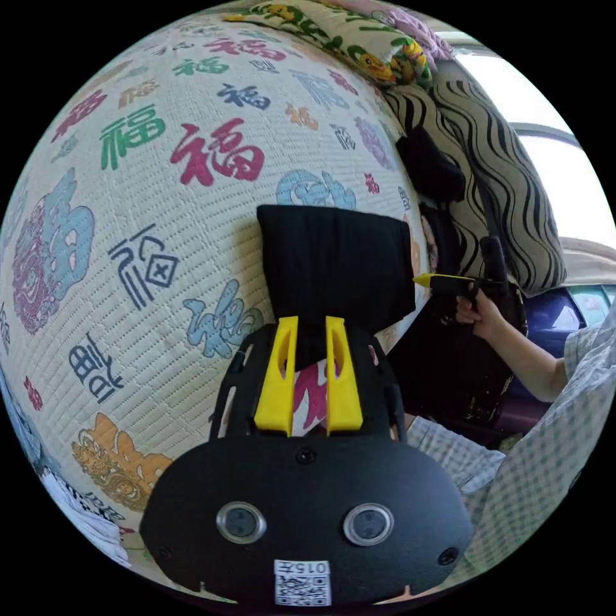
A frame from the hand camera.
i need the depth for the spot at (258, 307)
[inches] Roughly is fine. 8 inches.
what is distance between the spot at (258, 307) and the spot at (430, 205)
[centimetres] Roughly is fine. Close to 74 centimetres.
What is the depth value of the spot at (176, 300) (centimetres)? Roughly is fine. The depth is 15 centimetres.
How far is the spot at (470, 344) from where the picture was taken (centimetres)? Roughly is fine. Maybe 52 centimetres.
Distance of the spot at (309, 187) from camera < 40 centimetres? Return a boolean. true
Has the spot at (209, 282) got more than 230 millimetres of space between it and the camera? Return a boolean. false
